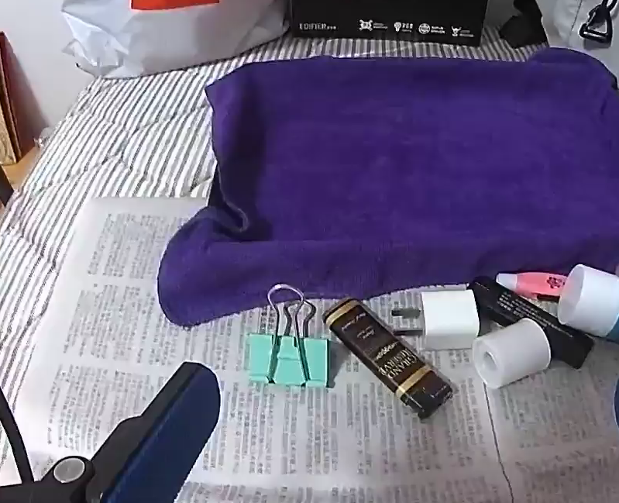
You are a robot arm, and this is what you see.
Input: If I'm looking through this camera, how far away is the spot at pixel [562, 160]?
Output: 0.33 m
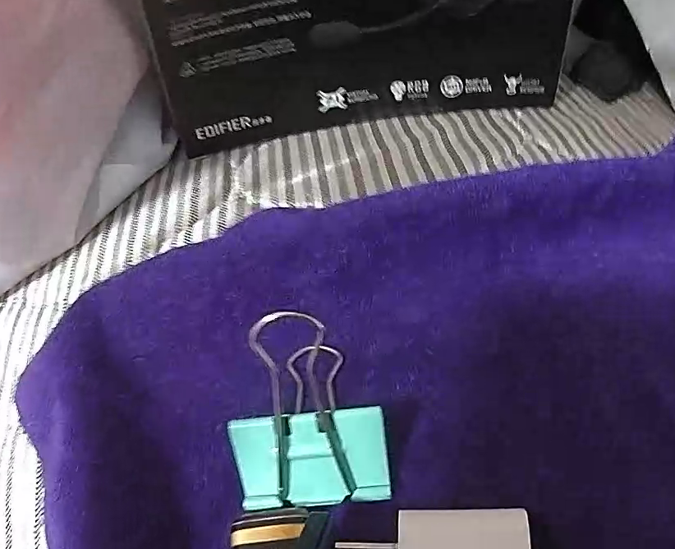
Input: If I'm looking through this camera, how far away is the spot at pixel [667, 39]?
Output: 0.23 m
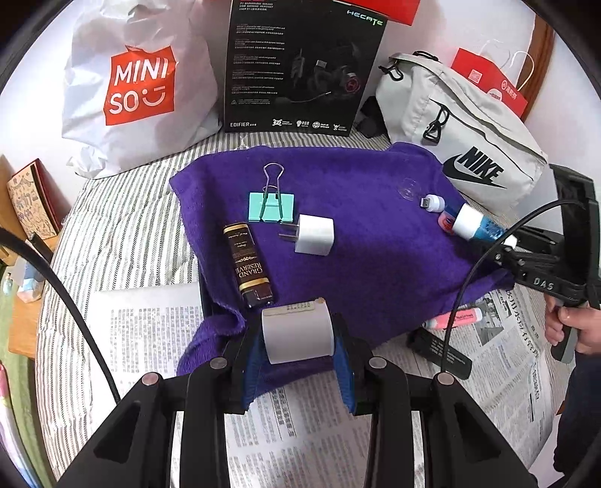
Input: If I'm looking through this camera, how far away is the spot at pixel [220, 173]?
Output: 0.21 m
